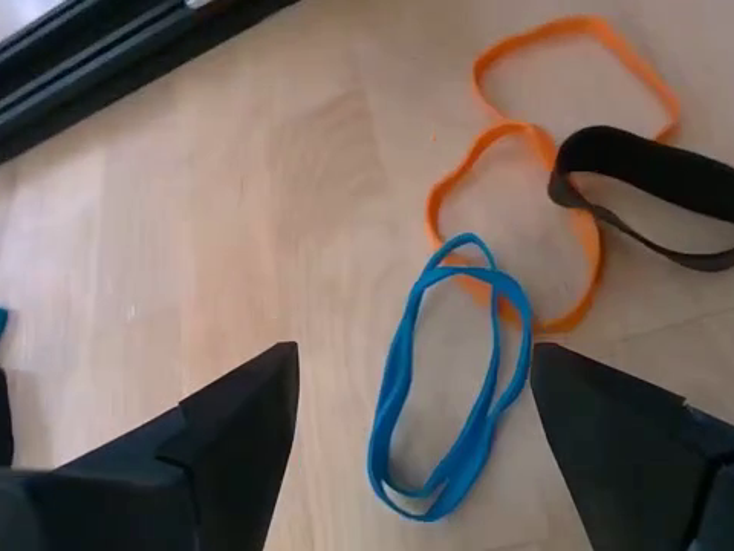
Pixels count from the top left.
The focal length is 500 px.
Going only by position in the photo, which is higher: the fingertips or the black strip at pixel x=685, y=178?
the black strip at pixel x=685, y=178
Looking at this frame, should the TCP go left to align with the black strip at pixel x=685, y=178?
no
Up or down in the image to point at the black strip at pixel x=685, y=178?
up
